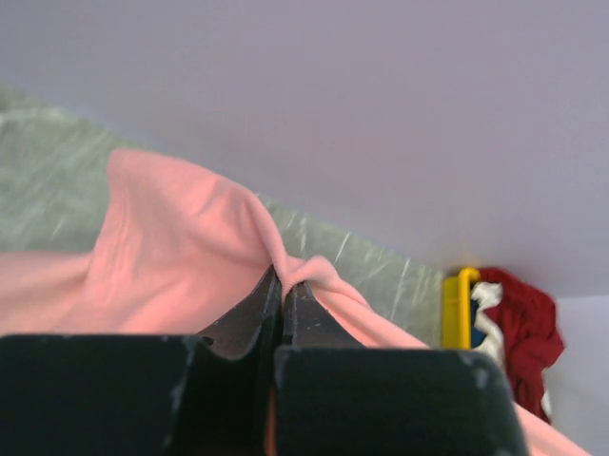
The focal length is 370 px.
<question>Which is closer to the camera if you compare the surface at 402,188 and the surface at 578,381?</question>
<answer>the surface at 402,188</answer>
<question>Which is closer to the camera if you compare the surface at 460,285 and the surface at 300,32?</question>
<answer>the surface at 300,32</answer>
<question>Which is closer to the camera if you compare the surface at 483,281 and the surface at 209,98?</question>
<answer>the surface at 209,98</answer>
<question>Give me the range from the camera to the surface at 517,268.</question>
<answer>~67.8 cm</answer>
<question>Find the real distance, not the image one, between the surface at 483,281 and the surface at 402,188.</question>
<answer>~34.8 cm</answer>
